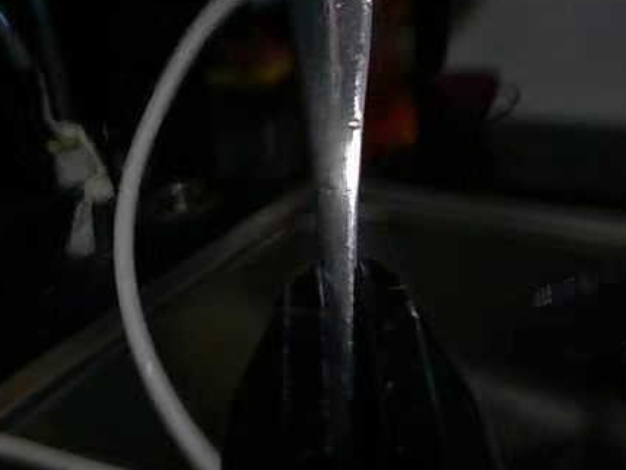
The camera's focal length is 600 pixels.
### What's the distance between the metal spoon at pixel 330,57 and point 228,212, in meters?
Somewhere around 0.451 meters.

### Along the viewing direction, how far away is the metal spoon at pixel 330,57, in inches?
About 4.1 inches.

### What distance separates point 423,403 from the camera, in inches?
2.9 inches, roughly.

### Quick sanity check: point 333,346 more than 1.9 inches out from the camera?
Yep

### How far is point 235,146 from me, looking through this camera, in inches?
Roughly 23.1 inches.

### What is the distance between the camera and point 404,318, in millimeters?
It's about 86 millimeters away.

